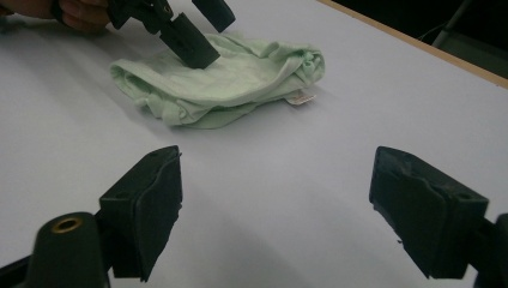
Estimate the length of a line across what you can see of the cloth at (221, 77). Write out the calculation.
Actual span: about 13.6 cm
Edges: (135, 103), (318, 49)
Span in pixels = sqrt((318 - 135)^2 + (103 - 49)^2) = 191 px
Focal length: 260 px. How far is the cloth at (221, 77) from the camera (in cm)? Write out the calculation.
Distance = focal length * actual span / span in pixels = 260 * 13.6 / 191 = 18.5 cm
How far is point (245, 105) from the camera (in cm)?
19.1
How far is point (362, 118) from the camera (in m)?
0.22
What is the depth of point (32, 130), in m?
0.16
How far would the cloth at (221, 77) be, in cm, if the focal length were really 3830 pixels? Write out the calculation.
Distance = focal length * actual span / span in pixels = 3830 * 13.6 / 191 = 272.7 cm
